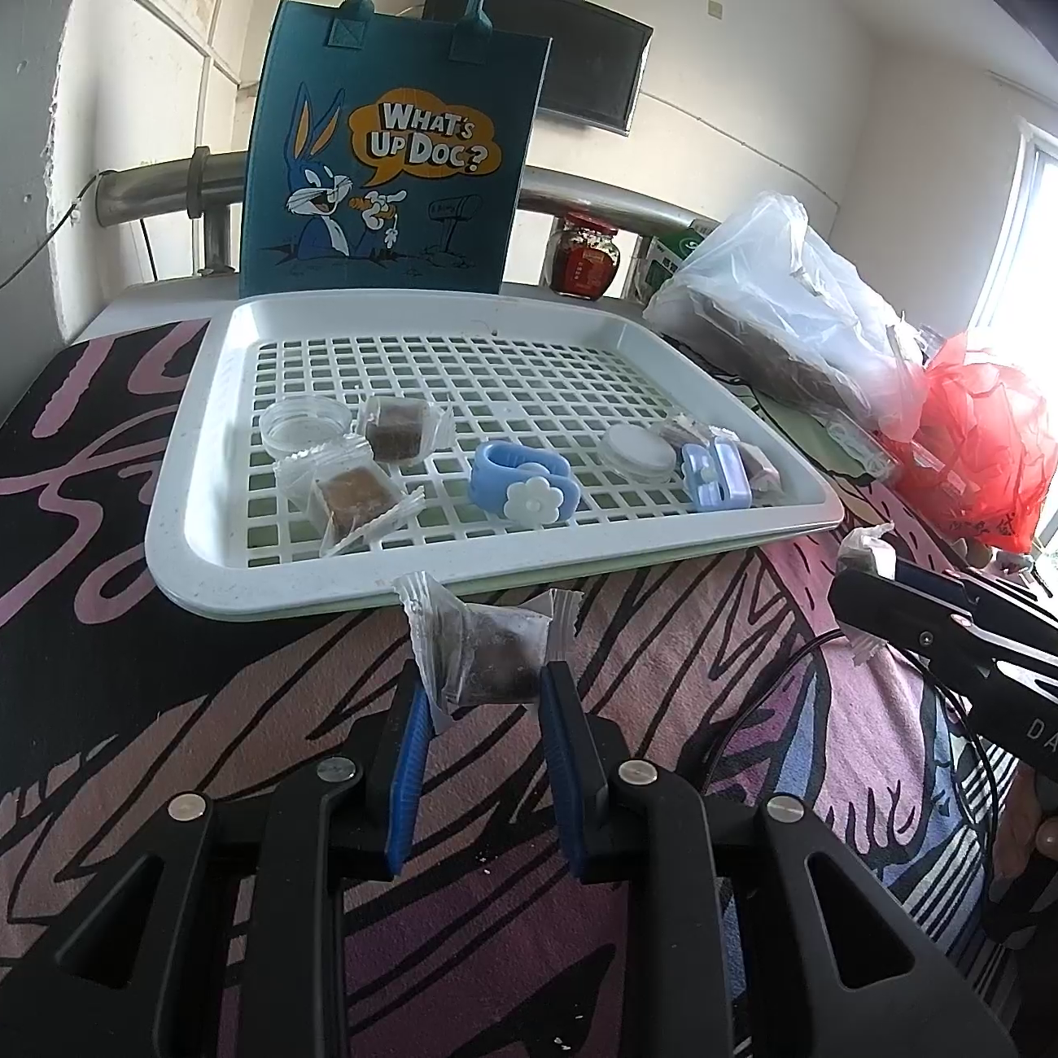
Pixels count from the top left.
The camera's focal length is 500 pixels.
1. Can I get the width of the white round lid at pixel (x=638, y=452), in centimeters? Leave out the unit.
3.9
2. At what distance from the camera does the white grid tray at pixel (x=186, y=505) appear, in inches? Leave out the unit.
5.3
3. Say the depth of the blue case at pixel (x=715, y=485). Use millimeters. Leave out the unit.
214
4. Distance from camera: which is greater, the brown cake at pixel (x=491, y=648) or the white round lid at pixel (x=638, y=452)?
white round lid
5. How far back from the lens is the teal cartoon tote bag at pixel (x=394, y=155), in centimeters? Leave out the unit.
34.5
